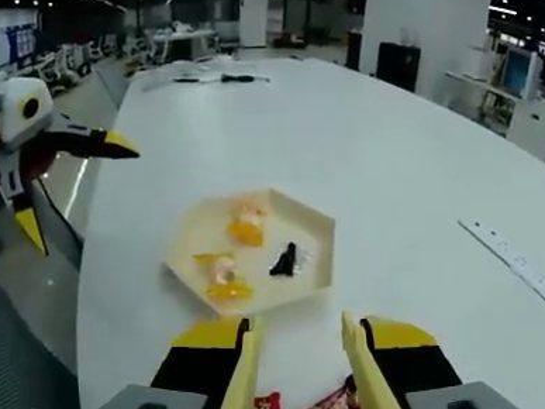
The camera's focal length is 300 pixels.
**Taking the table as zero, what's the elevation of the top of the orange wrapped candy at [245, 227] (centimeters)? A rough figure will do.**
3cm

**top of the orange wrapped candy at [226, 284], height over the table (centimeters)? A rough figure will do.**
3cm

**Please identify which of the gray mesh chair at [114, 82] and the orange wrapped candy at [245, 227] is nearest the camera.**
the orange wrapped candy

